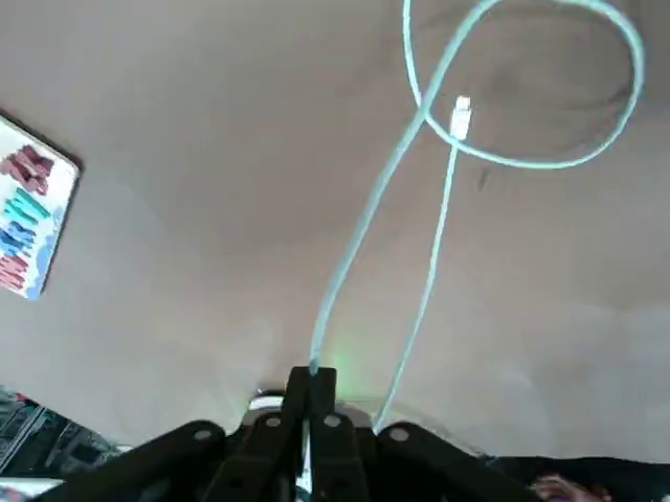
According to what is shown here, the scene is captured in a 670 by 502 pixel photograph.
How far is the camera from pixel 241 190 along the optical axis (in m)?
0.341

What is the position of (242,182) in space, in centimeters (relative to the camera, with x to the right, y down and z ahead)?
(-7.8, -6.1, 33.5)

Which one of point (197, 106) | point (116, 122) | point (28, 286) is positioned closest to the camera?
point (197, 106)

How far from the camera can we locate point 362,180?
1.017ft

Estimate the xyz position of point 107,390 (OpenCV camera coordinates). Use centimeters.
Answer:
(-42.9, 25.1, 75.3)

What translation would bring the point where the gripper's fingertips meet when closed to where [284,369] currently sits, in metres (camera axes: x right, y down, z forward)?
(-0.064, 0.104, 0.400)

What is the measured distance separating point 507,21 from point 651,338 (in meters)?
0.322

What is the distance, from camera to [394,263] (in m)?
0.367

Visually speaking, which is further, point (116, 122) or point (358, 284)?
point (358, 284)

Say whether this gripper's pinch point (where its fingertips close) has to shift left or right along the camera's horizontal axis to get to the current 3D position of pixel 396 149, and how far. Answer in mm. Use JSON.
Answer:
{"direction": "right", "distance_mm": 50}

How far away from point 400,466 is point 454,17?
22.7 cm

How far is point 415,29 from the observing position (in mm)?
230

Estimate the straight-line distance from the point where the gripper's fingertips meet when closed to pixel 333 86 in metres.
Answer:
0.194

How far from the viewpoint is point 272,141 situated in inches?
11.86

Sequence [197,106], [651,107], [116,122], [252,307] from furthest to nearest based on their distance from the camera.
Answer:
[252,307], [116,122], [197,106], [651,107]

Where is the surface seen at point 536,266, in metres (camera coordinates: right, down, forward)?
(0.166, 0.008, 0.336)

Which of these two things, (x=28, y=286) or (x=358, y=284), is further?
(x=28, y=286)

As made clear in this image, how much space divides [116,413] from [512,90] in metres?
0.929

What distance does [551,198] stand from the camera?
0.289 m

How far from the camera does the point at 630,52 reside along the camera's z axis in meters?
0.218

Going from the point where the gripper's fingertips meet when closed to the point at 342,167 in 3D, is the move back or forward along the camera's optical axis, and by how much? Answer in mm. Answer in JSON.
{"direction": "forward", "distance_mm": 150}

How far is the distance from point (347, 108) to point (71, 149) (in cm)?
24.5

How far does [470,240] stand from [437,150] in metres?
0.088

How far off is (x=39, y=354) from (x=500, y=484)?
82.5 centimetres

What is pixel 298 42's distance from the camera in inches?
9.74

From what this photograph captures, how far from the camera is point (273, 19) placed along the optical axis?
0.241 meters

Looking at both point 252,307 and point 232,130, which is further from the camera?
point 252,307
